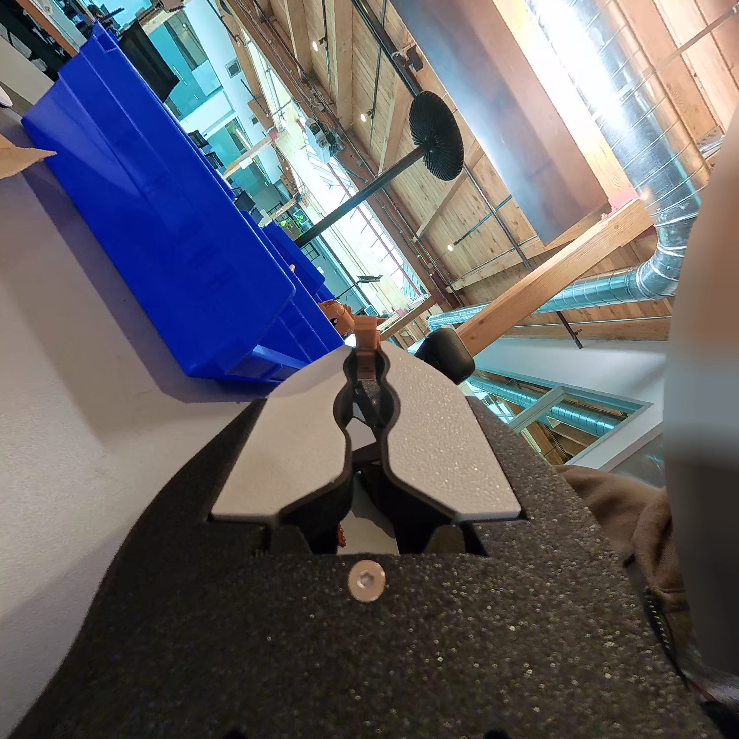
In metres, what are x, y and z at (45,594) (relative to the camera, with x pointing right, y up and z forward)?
(-0.091, -0.063, 0.087)

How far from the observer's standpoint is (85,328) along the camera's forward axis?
0.168m

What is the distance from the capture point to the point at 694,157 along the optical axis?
145.2 centimetres

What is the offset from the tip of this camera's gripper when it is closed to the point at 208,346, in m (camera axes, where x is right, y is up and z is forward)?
(-0.113, 0.007, 0.076)

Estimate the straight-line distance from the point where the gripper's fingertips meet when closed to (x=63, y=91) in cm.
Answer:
34.3

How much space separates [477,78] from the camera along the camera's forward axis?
192.3 centimetres

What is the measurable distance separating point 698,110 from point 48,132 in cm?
299.2

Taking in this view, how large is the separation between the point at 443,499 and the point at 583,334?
4445mm

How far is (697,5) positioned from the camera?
63.46 inches

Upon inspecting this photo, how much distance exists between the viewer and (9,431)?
0.106 m

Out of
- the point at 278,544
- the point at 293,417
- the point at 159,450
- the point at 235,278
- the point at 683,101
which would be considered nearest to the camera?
the point at 278,544

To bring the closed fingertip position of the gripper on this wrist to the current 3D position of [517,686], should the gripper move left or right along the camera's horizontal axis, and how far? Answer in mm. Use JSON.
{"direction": "right", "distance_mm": 20}

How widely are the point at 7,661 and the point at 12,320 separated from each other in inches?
5.02

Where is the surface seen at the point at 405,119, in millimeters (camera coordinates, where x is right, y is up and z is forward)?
(503, 3489, 4333)

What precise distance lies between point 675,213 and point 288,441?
2.276 metres

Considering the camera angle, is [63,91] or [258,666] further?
[63,91]

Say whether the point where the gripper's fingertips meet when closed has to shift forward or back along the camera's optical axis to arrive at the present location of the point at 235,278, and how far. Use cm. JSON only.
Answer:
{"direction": "forward", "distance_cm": 7.3}

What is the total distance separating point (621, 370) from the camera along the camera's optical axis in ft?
9.071

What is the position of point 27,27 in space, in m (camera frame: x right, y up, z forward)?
(-1.276, 1.274, 1.155)

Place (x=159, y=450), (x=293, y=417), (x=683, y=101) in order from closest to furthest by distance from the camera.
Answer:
1. (x=293, y=417)
2. (x=159, y=450)
3. (x=683, y=101)

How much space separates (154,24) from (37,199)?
7353 mm

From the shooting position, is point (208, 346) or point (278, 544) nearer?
point (278, 544)

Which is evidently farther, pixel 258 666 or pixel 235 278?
pixel 235 278

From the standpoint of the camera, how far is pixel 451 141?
57.98 inches

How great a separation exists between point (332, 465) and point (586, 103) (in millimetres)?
2316

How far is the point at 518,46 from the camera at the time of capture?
1.920 meters

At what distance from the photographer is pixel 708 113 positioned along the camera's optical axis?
5.950ft
